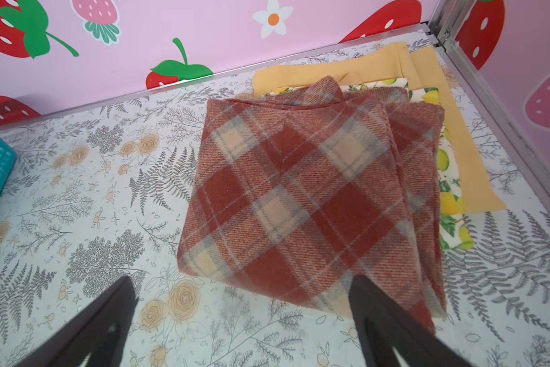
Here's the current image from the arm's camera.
Q: If this photo were printed on thin paper and viewed through the back against a light, would the red-brown plaid skirt at [307, 192] appear to the left or right of the lemon-print skirt at [448, 192]?
A: right B: left
A: A
Q: Suppose the lemon-print skirt at [448, 192] is rotated so it points at the red-brown plaid skirt at [307, 192]. Does it then point right or left in the camera's view?
A: left B: right
A: A
